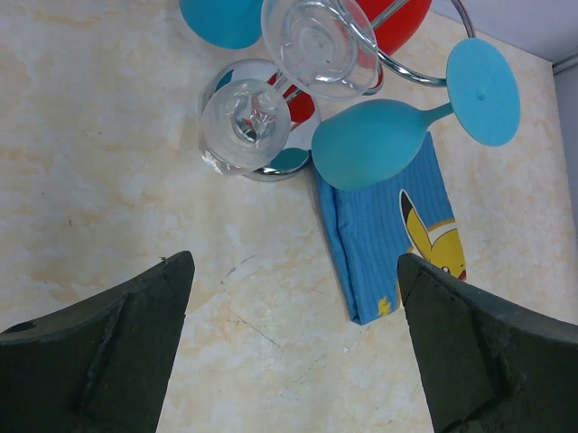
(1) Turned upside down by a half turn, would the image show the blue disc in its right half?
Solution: no
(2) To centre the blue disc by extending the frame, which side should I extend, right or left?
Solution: right
